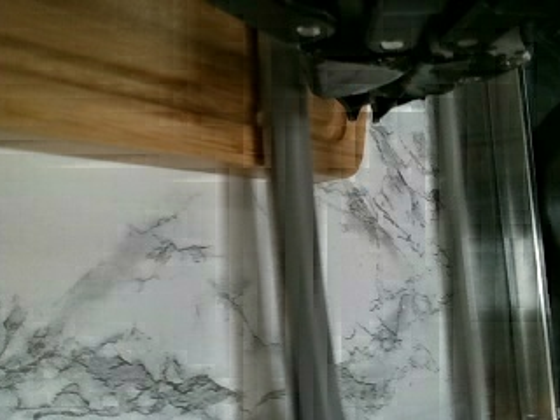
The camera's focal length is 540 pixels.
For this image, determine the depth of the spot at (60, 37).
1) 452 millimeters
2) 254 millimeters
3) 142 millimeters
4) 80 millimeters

3)

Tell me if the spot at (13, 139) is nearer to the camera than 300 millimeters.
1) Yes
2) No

1)

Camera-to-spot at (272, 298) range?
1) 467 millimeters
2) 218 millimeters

2)

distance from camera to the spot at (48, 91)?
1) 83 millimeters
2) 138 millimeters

2)

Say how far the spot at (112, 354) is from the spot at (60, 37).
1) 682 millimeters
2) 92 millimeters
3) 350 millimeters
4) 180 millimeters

2)

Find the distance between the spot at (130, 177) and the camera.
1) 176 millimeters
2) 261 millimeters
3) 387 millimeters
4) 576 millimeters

1)

